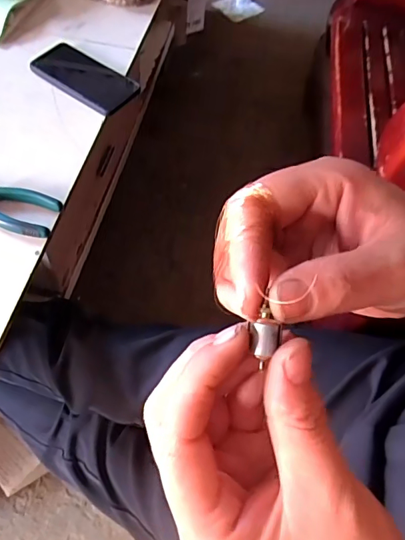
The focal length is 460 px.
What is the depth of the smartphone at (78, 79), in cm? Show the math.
Edge pixels: (43, 53), (127, 103)
Real size across the view ≈ 13.9 cm
Size in pixels = √((127 − 43)² + (103 − 53)²) = 98 px
Depth = focal length × real size / size in pixels = 460 × 13.9 / 98 = 65.2 cm
